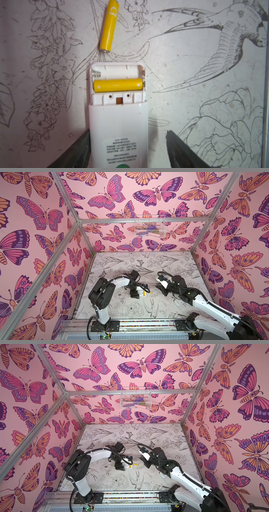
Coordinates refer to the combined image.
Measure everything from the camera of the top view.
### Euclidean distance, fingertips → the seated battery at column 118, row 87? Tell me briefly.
4.8 centimetres in a straight line.

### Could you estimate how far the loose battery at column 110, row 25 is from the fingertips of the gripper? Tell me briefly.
Looks like 10.1 centimetres.

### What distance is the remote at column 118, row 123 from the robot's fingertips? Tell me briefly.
About 2.2 centimetres.

